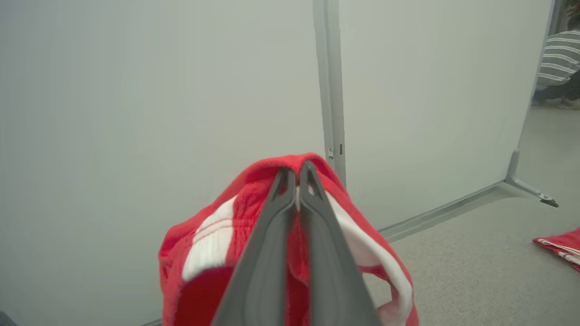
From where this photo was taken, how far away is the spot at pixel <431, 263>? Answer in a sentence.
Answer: Along the camera's viewing axis, the spot at pixel <431, 263> is 16.5 inches out.
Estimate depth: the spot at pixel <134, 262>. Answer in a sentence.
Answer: The photo places the spot at pixel <134, 262> at a depth of 22.4 inches.
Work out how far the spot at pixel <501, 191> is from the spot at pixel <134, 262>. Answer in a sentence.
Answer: The segment joining the spot at pixel <501, 191> and the spot at pixel <134, 262> has a length of 61.2 inches.
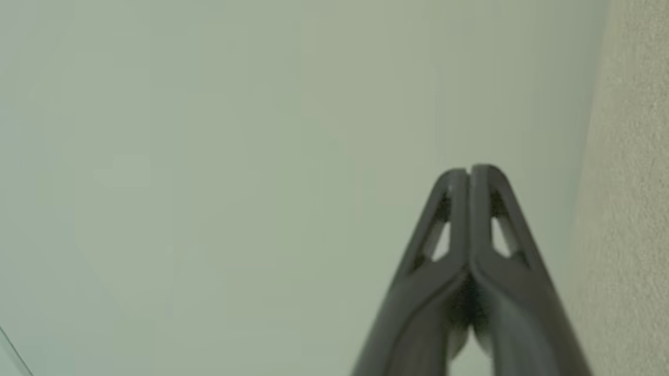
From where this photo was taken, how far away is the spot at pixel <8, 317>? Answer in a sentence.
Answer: Along the camera's viewing axis, the spot at pixel <8, 317> is 39.3 inches out.
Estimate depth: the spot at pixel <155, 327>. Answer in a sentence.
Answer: The photo places the spot at pixel <155, 327> at a depth of 38.9 inches.
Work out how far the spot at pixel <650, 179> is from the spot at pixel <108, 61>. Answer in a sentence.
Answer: The segment joining the spot at pixel <650, 179> and the spot at pixel <108, 61> has a length of 25.7 inches.
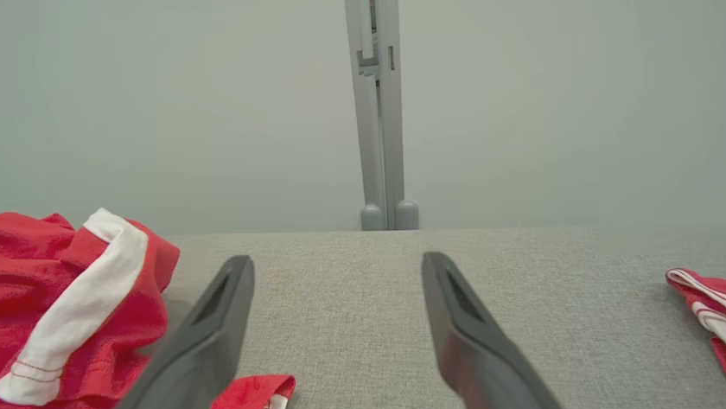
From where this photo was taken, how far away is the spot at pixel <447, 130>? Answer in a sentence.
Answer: Along the camera's viewing axis, the spot at pixel <447, 130> is 27.4 inches out.
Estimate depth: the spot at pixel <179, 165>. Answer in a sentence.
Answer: The photo places the spot at pixel <179, 165> at a depth of 29.0 inches.
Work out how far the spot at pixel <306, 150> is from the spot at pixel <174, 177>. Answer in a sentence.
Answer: The segment joining the spot at pixel <306, 150> and the spot at pixel <174, 177> has a length of 9.9 inches.
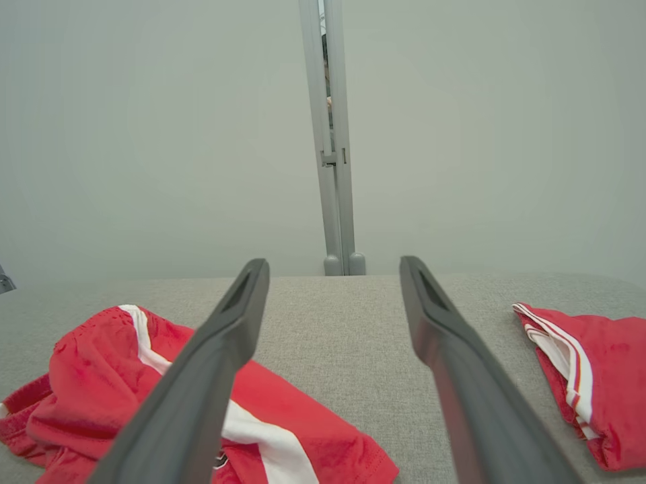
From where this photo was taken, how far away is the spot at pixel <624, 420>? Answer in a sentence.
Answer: Along the camera's viewing axis, the spot at pixel <624, 420> is 8.4 inches out.
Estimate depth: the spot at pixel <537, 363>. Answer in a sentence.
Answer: The photo places the spot at pixel <537, 363> at a depth of 11.7 inches.
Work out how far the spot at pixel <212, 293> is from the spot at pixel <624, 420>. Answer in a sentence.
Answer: The segment joining the spot at pixel <212, 293> and the spot at pixel <624, 420> has a length of 17.5 inches.
